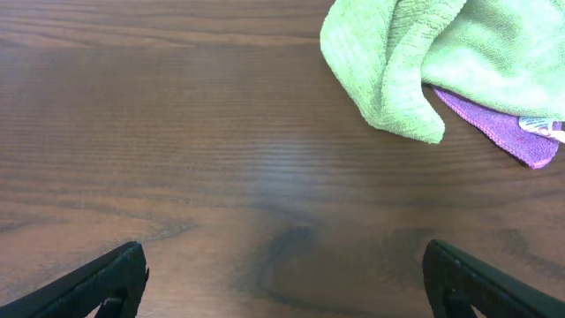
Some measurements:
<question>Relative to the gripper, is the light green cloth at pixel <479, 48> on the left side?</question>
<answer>no</answer>
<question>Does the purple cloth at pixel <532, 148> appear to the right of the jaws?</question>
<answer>yes</answer>
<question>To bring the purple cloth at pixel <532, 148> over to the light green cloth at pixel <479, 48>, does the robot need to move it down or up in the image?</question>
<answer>up</answer>
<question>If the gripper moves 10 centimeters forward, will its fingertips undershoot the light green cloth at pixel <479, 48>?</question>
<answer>yes</answer>
